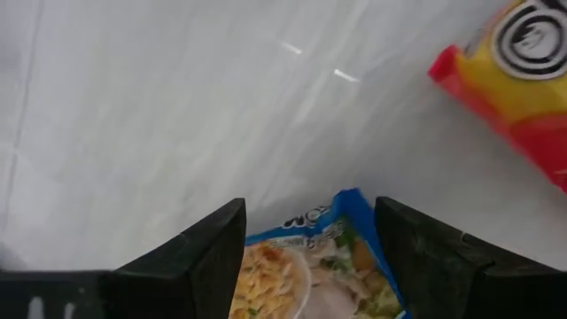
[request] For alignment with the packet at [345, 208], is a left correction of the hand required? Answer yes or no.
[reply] No.
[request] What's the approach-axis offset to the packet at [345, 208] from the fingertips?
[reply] It's 0.011 m.
